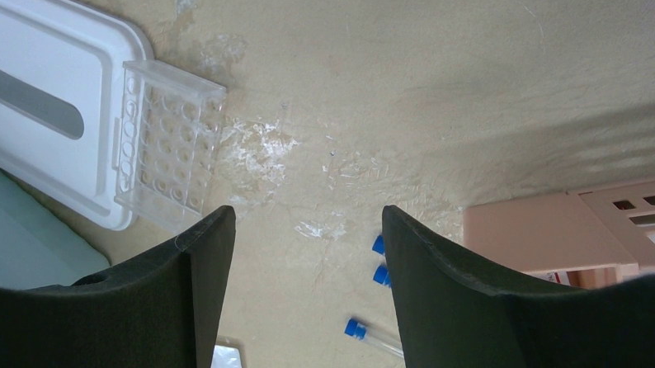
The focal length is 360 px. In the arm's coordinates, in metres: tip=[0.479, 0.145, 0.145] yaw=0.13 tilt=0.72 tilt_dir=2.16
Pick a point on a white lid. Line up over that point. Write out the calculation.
White lid: at (44, 49)
Where the gripper would land: (373, 152)
Gap right in the image ≈ -0.311 m
Gap up in the image ≈ 0.082 m
Image right, in the arm's axes = (cos(yaw), sin(yaw)) = (cos(0.13), sin(0.13)) = (0.992, 0.130)
Image up, in the arm's axes = (-sin(yaw), cos(yaw)) = (-0.130, 0.992)
Move = gap right * image right + gap up * image up = -0.311 * (0.992, 0.130) + 0.082 * (-0.130, 0.992) = (-0.319, 0.041) m
Goal = tip + move = (0.479, 0.145) + (-0.319, 0.041) = (0.160, 0.186) m
Length of the move = sqrt((-0.319)^2 + 0.041^2) = 0.322 m
Already lined up (within 0.02 m)? 0.322 >= 0.02, so no
